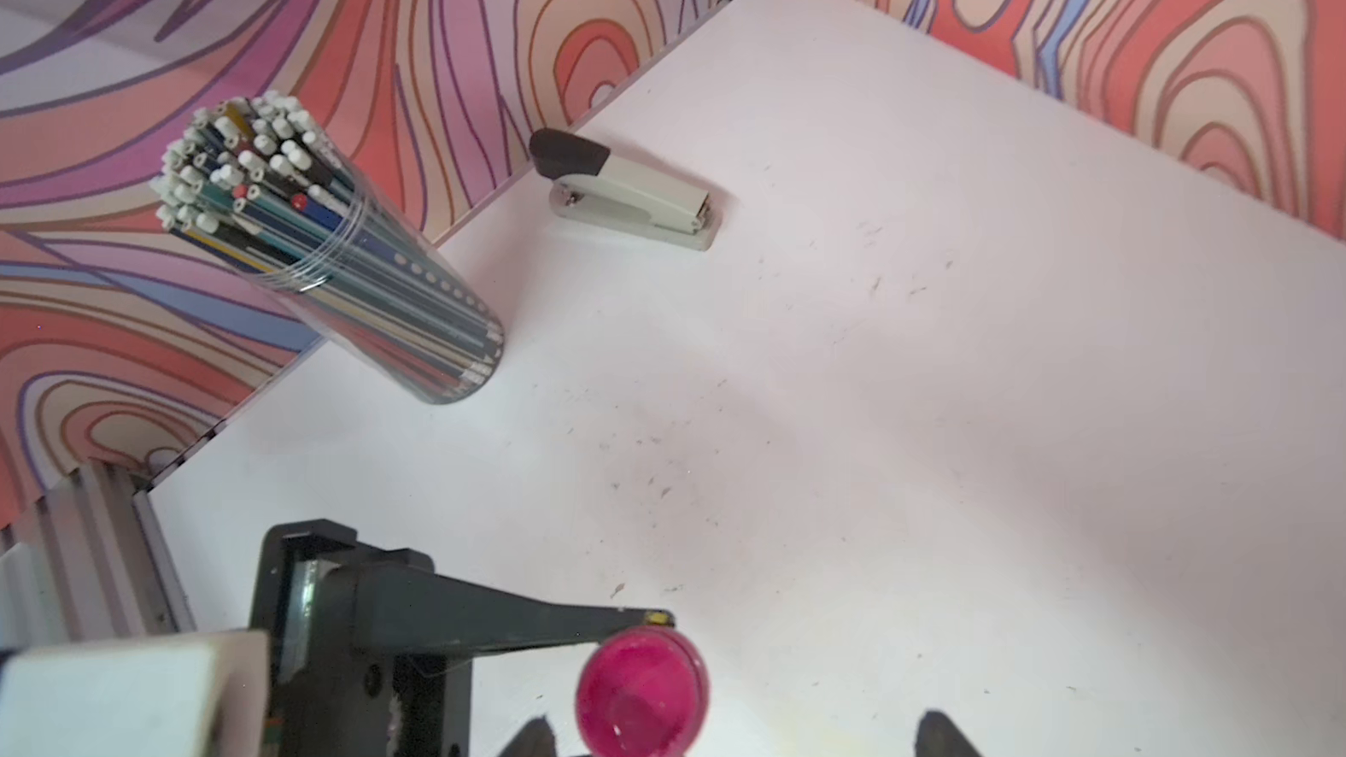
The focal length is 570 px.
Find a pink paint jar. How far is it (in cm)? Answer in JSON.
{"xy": [640, 692], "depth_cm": 13.6}
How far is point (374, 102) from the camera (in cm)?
46.7
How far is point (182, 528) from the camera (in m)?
0.434
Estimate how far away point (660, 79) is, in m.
0.532
